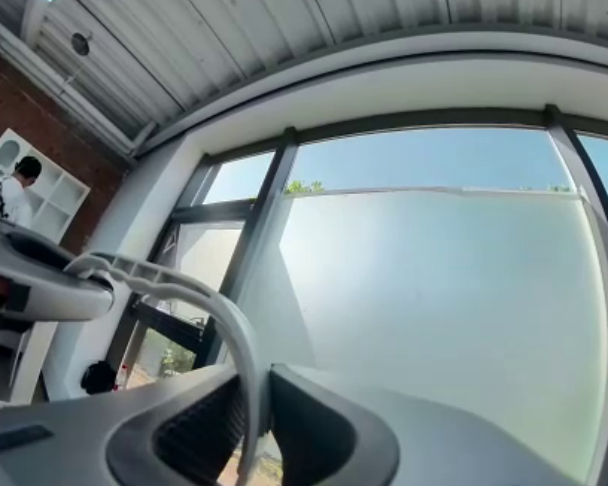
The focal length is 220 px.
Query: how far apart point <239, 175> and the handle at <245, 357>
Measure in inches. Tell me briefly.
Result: From point <239, 175> to the handle at <245, 357> it is 71.9 in.
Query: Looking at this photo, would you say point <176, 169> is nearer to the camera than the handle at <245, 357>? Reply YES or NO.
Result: NO
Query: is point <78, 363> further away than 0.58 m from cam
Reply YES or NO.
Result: YES
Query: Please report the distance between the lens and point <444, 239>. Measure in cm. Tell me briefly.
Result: The estimated depth of point <444, 239> from the camera is 87.3 cm.
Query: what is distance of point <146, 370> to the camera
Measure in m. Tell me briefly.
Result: In camera coordinates, point <146, 370> has a depth of 1.088 m.
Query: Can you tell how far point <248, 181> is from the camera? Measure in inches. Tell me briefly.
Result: Measured from the camera, point <248, 181> is 64.4 in away.
